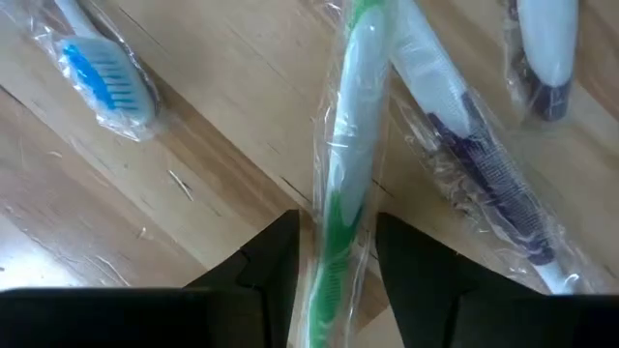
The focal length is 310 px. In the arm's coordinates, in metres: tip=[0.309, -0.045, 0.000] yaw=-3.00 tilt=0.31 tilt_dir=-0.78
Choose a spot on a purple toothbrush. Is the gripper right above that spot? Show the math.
Purple toothbrush: pixel (464, 135)
Where the gripper would land: (340, 231)
Error right in the image: about 0.038 m
Error up in the image: about 0.033 m
Image right, in the arm's axes = (cos(yaw), sin(yaw)) = (cos(-3.00), sin(-3.00)) = (-0.990, -0.141)
Image up, in the arm's axes = (-sin(yaw), cos(yaw)) = (0.141, -0.990)
Move = error right * image right + error up * image up = 0.038 * (-0.990, -0.141) + 0.033 * (0.141, -0.990) = (-0.033, -0.038) m
New position = tip + move = (0.309, -0.045) + (-0.033, -0.038) = (0.276, -0.083) m
Distance to move = sqrt((-0.033)^2 + (-0.038)^2) = 0.050 m
Lined up (within 0.02 m)? 0.050 >= 0.02, so no
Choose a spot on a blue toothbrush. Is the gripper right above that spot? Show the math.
Blue toothbrush: pixel (97, 72)
Where the gripper would land: (340, 231)
Error right in the image: about -0.071 m
Error up in the image: about 0.053 m
Image right, in the arm's axes = (cos(yaw), sin(yaw)) = (cos(-3.00), sin(-3.00)) = (-0.990, -0.141)
Image up, in the arm's axes = (-sin(yaw), cos(yaw)) = (0.141, -0.990)
Move = error right * image right + error up * image up = -0.071 * (-0.990, -0.141) + 0.053 * (0.141, -0.990) = (0.078, -0.042) m
New position = tip + move = (0.309, -0.045) + (0.078, -0.042) = (0.387, -0.087) m
Distance to move = sqrt(0.078^2 + (-0.042)^2) = 0.089 m
Lined up (within 0.02 m)? 0.089 >= 0.02, so no
